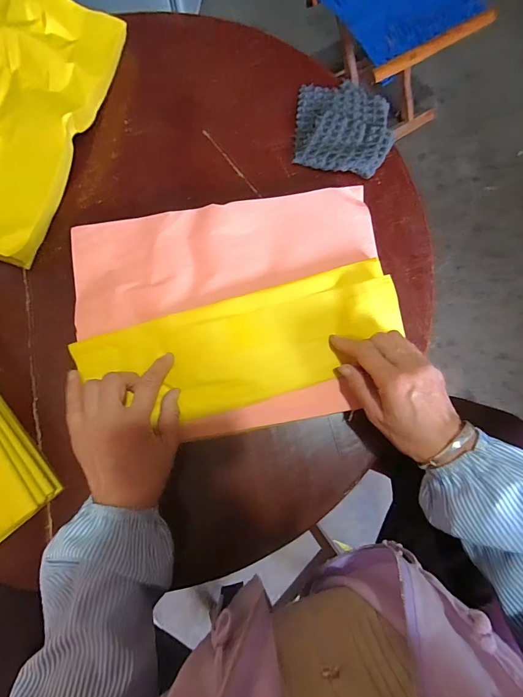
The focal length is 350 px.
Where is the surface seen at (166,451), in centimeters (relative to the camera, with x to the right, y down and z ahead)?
(-9.3, 10.1, 34.4)

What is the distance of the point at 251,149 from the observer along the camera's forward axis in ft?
1.541

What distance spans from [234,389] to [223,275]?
0.135 meters

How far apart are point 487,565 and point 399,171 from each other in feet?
1.498

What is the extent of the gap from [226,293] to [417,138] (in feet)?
3.465

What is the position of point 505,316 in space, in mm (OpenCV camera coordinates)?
(782, -103, 1127)

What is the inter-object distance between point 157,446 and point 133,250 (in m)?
0.231

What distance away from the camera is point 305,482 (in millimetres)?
405

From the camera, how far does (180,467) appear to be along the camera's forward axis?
1.461 ft

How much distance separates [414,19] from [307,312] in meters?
0.866

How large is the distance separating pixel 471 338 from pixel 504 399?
191mm

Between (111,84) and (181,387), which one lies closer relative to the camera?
(181,387)

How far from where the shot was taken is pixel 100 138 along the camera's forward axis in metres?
0.466

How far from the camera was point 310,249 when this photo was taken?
1.377ft

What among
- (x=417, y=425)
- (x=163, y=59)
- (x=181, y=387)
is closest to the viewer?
(x=417, y=425)

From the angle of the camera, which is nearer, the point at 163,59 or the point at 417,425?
the point at 417,425

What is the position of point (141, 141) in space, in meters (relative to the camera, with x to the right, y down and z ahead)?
(-0.160, -0.276, 0.470)

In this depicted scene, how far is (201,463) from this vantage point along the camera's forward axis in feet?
1.435

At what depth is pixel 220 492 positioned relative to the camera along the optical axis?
16.74 inches

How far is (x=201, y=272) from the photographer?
41.5 centimetres

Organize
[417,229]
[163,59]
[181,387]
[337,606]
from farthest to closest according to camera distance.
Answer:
[163,59], [417,229], [181,387], [337,606]

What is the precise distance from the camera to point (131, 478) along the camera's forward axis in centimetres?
31.6

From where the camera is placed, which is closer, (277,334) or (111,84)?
(277,334)
